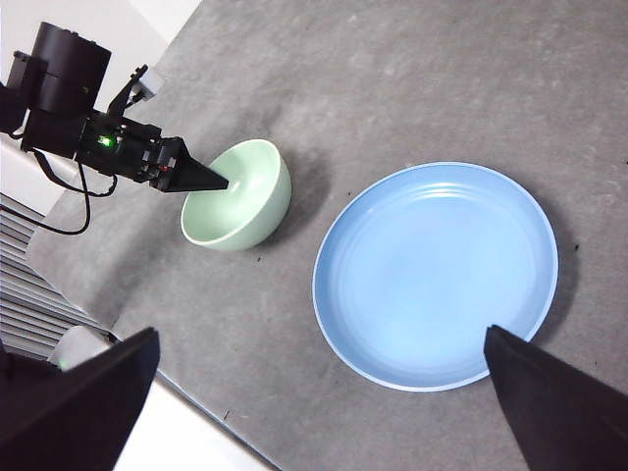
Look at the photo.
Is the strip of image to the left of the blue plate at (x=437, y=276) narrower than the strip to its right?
no

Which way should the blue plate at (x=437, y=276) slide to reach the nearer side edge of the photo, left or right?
right

